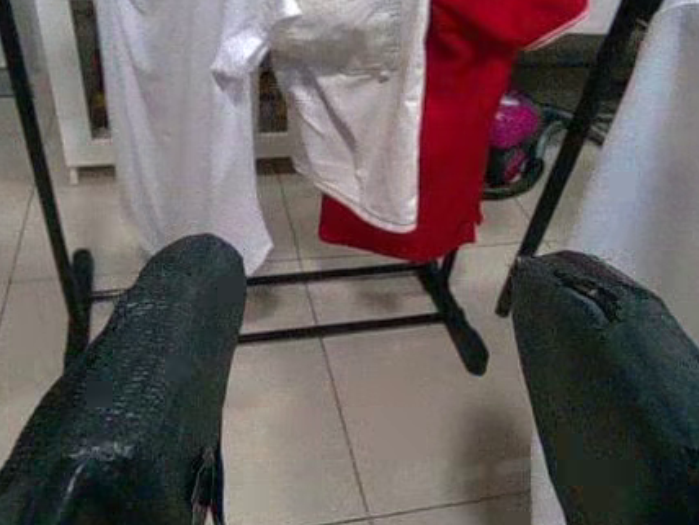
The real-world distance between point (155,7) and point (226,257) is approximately 76.3 centimeters.
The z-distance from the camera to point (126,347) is 6.5 centimeters.
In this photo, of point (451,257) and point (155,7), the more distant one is point (451,257).
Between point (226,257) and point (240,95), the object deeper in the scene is point (240,95).
